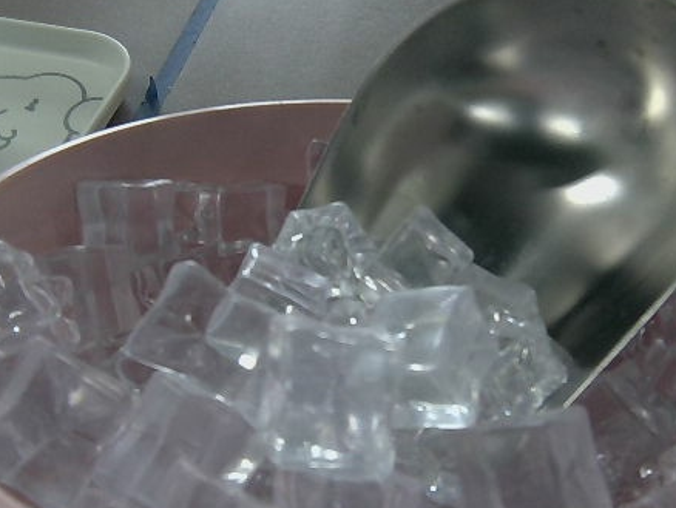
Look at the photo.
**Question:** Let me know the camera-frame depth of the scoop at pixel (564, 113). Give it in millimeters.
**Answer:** 179 millimeters

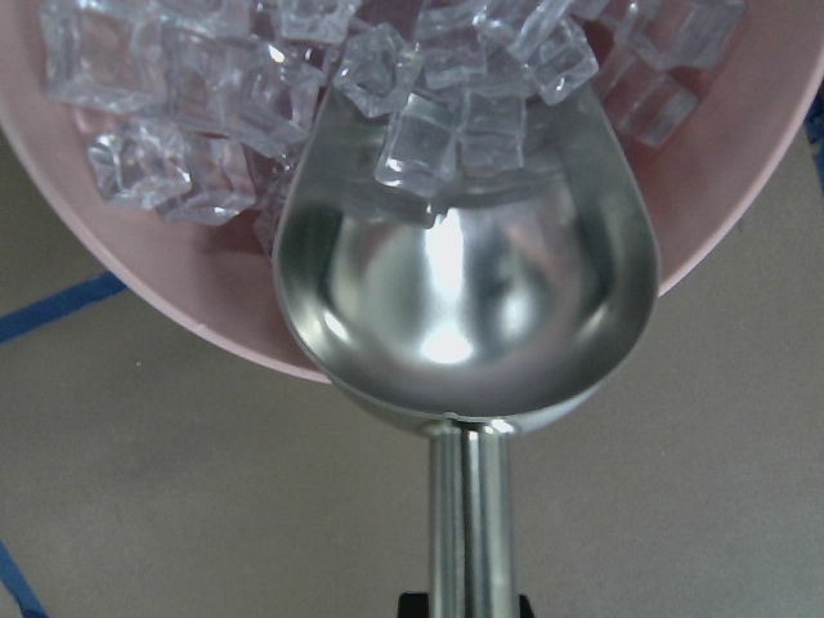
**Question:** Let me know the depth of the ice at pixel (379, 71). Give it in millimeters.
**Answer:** 168 millimeters

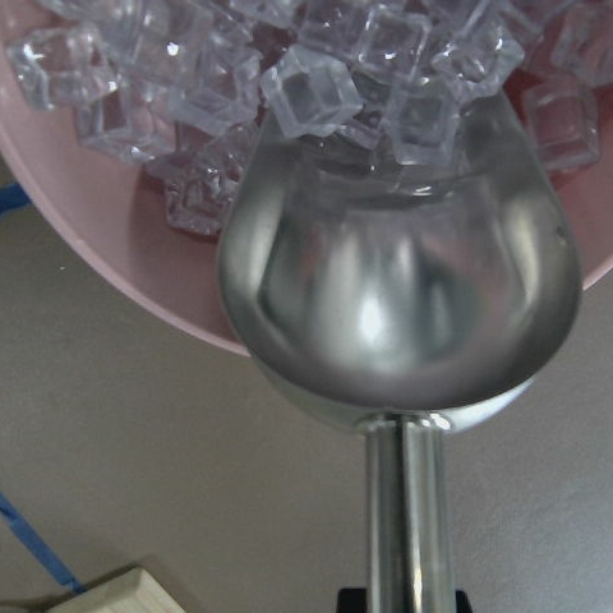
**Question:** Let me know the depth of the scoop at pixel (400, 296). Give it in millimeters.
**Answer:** 148 millimeters

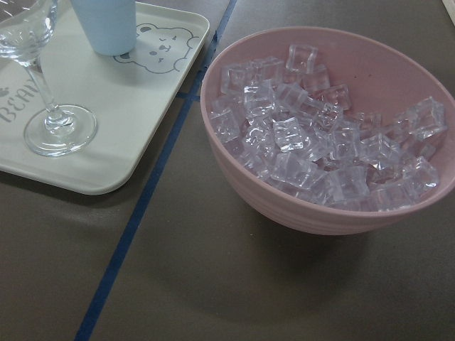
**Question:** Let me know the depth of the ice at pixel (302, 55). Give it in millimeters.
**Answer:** 315 millimeters

